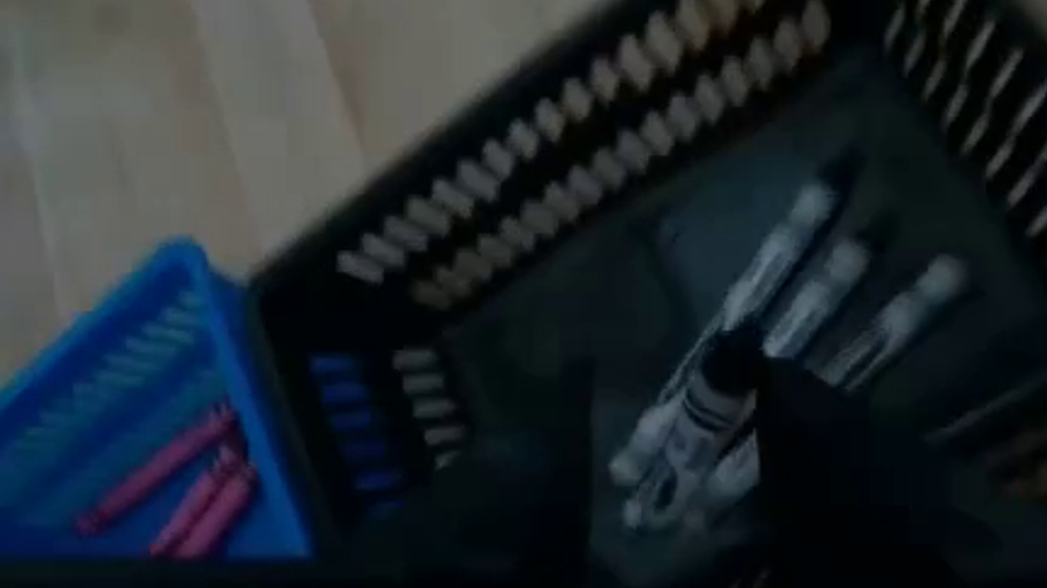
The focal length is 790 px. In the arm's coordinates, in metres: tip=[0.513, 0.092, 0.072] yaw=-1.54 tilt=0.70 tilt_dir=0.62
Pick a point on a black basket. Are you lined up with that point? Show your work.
Black basket: at (795, 292)
Spot straight below the gripper: (792, 393)
Offset right in the image ≈ 0.003 m
Offset up in the image ≈ 0.021 m
Image right, in the arm's axes = (cos(yaw), sin(yaw)) = (cos(-1.54), sin(-1.54)) = (0.031, -1.000)
Image up, in the arm's axes = (-sin(yaw), cos(yaw)) = (1.000, 0.031)
Move = offset right × image right + offset up × image up = 0.003 × (0.031, -1.000) + 0.021 × (1.000, 0.031) = (0.021, -0.002) m
New position = tip + move = (0.513, 0.092) + (0.021, -0.002) = (0.534, 0.090) m
Distance to move = √(0.021² + (-0.002)²) = 0.021 m
Lined up (within 0.02 m)? 0.021 ≥ 0.02, so no
